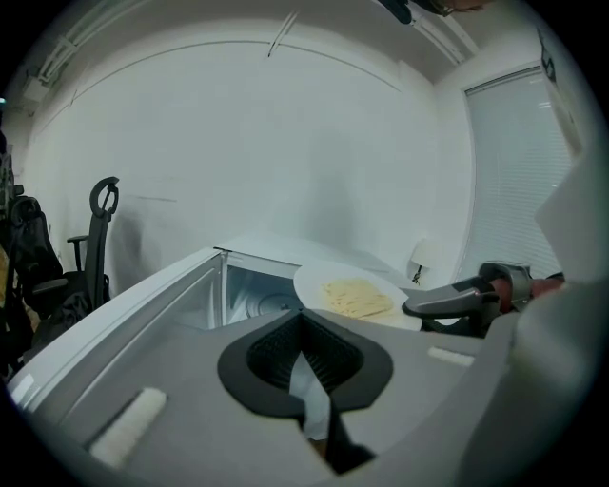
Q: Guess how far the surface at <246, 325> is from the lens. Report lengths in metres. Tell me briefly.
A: 0.075 m or so.
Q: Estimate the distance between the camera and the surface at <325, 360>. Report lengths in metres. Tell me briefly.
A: Its depth is about 0.076 m.
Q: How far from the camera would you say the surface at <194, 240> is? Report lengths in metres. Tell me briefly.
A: 0.615 m or so.
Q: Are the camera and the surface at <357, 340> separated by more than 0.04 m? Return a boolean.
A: True
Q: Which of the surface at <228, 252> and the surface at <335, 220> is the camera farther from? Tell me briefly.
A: The more distant is the surface at <335, 220>.
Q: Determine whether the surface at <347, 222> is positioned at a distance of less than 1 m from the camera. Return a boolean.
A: True
